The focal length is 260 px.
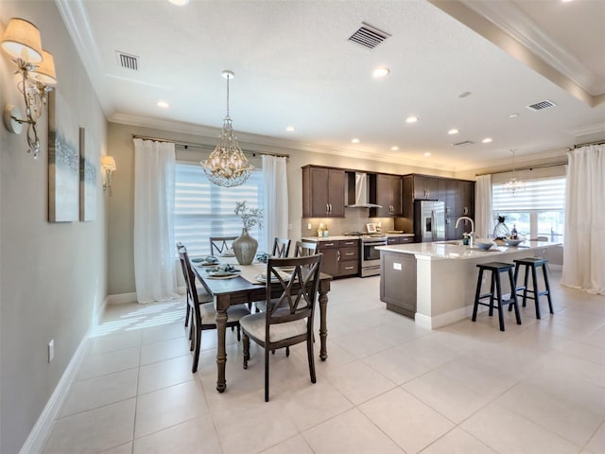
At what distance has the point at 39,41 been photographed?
1240 millimetres

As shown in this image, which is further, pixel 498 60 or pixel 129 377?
pixel 498 60

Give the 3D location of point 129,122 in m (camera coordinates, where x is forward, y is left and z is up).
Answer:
(4.11, 2.69, 1.62)

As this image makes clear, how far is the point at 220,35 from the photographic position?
230cm

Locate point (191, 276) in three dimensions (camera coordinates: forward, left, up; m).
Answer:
(2.30, 0.96, -0.43)

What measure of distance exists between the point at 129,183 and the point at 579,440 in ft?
17.6

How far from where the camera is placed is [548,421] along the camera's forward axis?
1.68 m

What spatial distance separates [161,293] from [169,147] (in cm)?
236

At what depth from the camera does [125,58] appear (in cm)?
262

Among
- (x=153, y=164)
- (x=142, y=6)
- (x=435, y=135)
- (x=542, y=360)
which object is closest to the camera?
(x=142, y=6)

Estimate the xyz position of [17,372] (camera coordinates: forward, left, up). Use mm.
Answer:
(1333, 1436, -731)

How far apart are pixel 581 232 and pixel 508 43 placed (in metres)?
4.20

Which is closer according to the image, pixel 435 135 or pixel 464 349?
pixel 464 349

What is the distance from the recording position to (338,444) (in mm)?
1522

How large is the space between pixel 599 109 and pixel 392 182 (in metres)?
3.57

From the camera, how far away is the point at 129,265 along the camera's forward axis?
4141 mm

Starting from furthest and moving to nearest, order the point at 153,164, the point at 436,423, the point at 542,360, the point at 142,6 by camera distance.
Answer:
the point at 153,164 → the point at 542,360 → the point at 142,6 → the point at 436,423

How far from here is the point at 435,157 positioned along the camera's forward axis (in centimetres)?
695

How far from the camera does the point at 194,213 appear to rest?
4.68 metres

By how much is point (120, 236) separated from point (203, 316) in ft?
8.79

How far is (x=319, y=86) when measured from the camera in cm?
319

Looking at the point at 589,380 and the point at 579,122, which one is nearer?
the point at 589,380

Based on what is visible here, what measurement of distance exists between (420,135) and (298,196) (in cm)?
267
